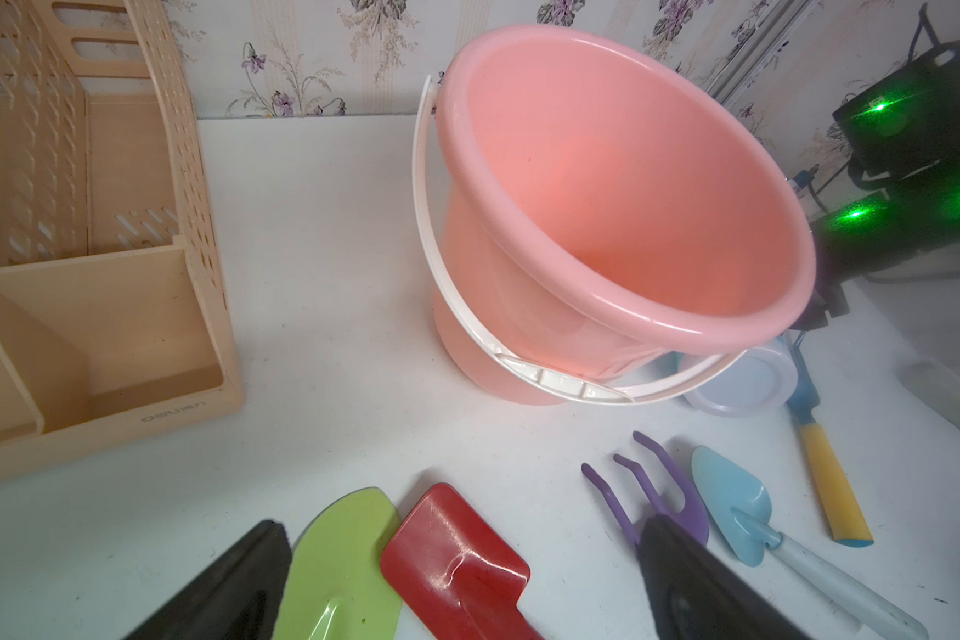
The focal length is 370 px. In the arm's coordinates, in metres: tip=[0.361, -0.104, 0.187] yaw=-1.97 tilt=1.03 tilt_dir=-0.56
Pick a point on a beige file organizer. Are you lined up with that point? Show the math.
Beige file organizer: pixel (91, 348)
Where the gripper would land if lowered vertically: (400, 550)
Gap right in the image: about -0.204 m
Gap up in the image: about 0.103 m
Image right, in the arm's axes = (cos(yaw), sin(yaw)) = (cos(-1.97), sin(-1.97)) = (-0.389, -0.921)
Image up, in the arm's axes = (-sin(yaw), cos(yaw)) = (0.921, -0.389)
Move = gap right * image right + gap up * image up = -0.204 * (-0.389, -0.921) + 0.103 * (0.921, -0.389) = (0.174, 0.148) m
Target = tip + move = (0.361, -0.104) + (0.174, 0.148) = (0.535, 0.044) m
Length of the move = sqrt(0.174^2 + 0.148^2) = 0.228 m
Lined up (within 0.02 m)? 0.228 >= 0.02, so no
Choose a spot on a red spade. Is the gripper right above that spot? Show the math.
Red spade: pixel (457, 572)
Where the gripper would land if lowered vertically: (400, 550)
Gap right in the image: about 0.038 m
Gap up in the image: about -0.012 m
Image right, in the arm's axes = (cos(yaw), sin(yaw)) = (cos(-1.97), sin(-1.97)) = (-0.389, -0.921)
Image up, in the arm's axes = (-sin(yaw), cos(yaw)) = (0.921, -0.389)
Move = gap right * image right + gap up * image up = 0.038 * (-0.389, -0.921) + (-0.012) * (0.921, -0.389) = (-0.026, -0.030) m
Target = tip + move = (0.361, -0.104) + (-0.026, -0.030) = (0.335, -0.134) m
Length of the move = sqrt((-0.026)^2 + (-0.030)^2) = 0.040 m
Lined up (within 0.02 m)? 0.040 >= 0.02, so no
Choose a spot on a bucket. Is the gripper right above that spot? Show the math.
Bucket: pixel (628, 243)
Where the gripper would land if lowered vertically: (400, 550)
Gap right in the image: about 0.167 m
Gap up in the image: about 0.209 m
Image right, in the arm's axes = (cos(yaw), sin(yaw)) = (cos(-1.97), sin(-1.97)) = (-0.389, -0.921)
Image up, in the arm's axes = (-sin(yaw), cos(yaw)) = (0.921, -0.389)
Move = gap right * image right + gap up * image up = 0.167 * (-0.389, -0.921) + 0.209 * (0.921, -0.389) = (0.128, -0.235) m
Target = tip + move = (0.361, -0.104) + (0.128, -0.235) = (0.489, -0.339) m
Length of the move = sqrt(0.128^2 + (-0.235)^2) = 0.268 m
Lined up (within 0.02 m)? 0.268 >= 0.02, so no
